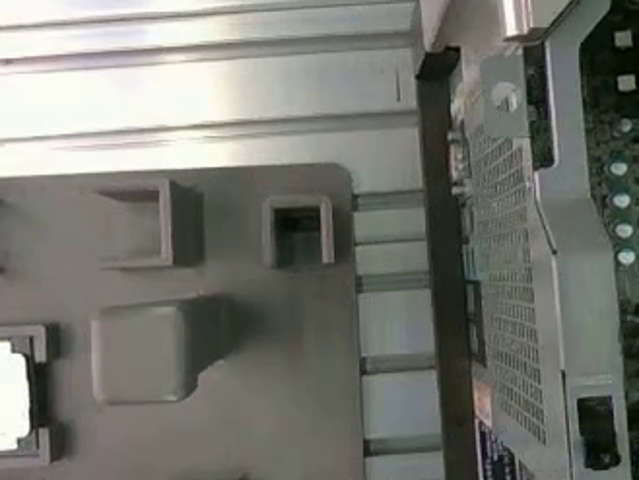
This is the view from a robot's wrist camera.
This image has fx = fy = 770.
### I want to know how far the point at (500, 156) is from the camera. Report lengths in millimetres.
269mm or so.

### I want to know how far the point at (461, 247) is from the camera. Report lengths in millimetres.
357mm or so.

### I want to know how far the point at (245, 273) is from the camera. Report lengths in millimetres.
372mm or so.

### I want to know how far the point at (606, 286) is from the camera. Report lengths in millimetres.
204mm or so.

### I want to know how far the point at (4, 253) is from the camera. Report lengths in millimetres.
375mm or so.

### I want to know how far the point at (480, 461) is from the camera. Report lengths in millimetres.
353mm or so.

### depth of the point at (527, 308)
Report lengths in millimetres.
It's about 240mm away.

